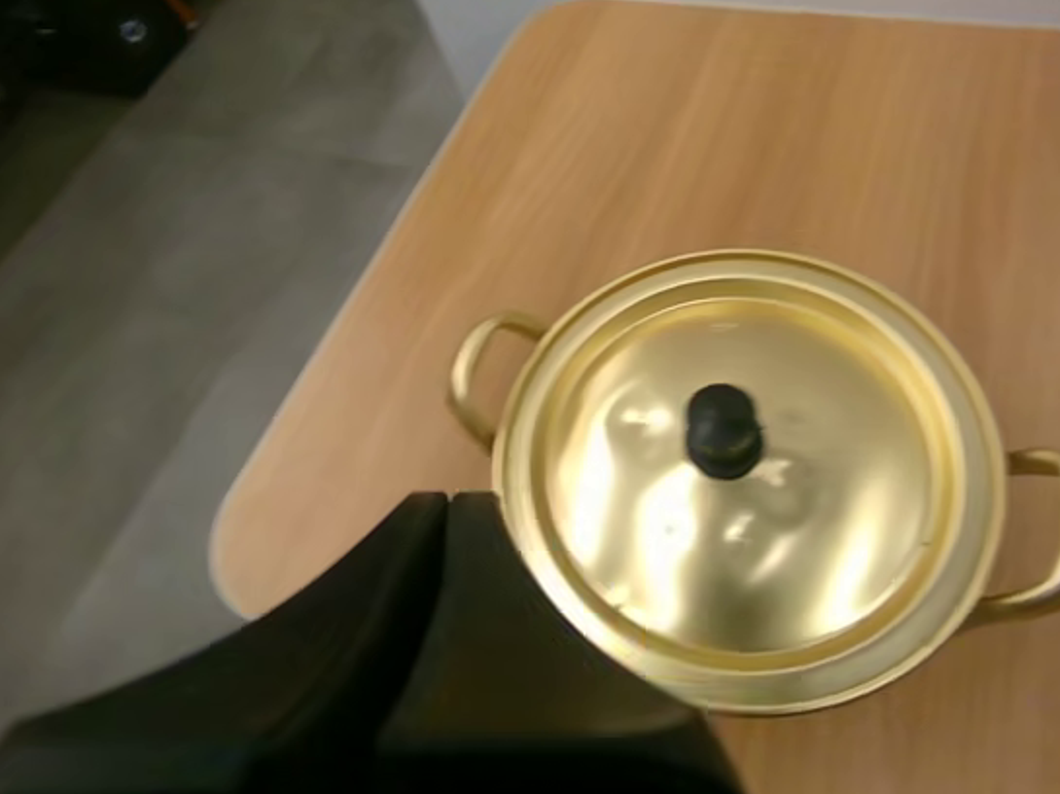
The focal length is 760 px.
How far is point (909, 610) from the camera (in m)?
0.23
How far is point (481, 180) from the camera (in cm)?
46.6
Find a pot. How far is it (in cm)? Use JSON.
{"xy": [952, 522], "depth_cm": 23.4}
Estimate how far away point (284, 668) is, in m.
0.06
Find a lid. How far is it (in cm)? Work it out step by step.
Location: (813, 469)
Edges: (670, 259), (821, 707)
Size in pixels = √((821 - 670)² + (707 - 259)²) = 473 px
Physical size ≈ 16.8 cm
Depth = focal length · physical size / size in pixels = 760 · 16.8 / 473 = 27.0 cm
